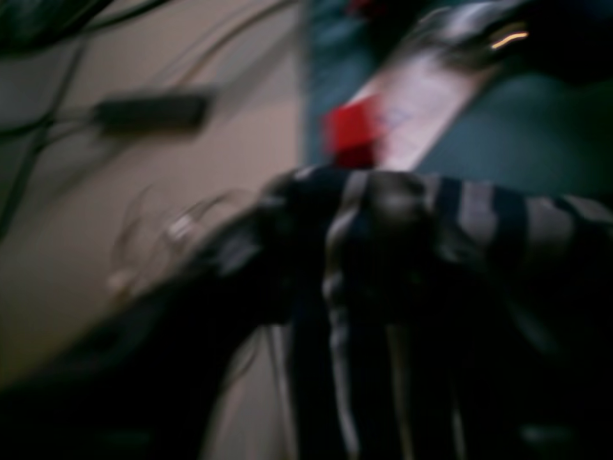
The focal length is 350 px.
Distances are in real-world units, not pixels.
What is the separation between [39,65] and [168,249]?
355mm

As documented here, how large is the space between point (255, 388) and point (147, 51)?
1.145ft

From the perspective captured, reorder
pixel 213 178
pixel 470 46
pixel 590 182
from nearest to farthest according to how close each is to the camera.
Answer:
1. pixel 590 182
2. pixel 470 46
3. pixel 213 178

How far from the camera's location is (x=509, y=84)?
0.213 metres

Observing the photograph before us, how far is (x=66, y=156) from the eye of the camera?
37.4 centimetres

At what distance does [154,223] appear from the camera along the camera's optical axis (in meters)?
0.295

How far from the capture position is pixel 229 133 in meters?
0.294

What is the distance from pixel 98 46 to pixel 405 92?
0.367 metres

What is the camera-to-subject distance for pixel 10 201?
38.7cm

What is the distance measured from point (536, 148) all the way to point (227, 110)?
237 millimetres

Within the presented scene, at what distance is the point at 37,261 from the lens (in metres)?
0.337

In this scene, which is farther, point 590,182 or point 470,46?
point 470,46

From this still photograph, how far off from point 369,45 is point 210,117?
0.145m

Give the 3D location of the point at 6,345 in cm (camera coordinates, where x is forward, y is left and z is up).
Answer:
(31.7, 25.0, -9.8)

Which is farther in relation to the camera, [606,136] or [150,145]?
[150,145]

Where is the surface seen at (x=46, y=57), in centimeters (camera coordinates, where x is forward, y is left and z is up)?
(45.7, 31.3, 21.0)

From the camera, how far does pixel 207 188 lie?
0.934ft

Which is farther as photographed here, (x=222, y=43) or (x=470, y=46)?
(x=222, y=43)

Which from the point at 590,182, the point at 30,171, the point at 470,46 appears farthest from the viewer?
the point at 30,171

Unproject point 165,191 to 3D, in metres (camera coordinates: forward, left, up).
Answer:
(0.302, 0.115, 0.032)

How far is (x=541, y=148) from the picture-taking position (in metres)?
0.193

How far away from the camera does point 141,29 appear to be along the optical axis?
39.4 cm

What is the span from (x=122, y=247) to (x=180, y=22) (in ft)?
0.778
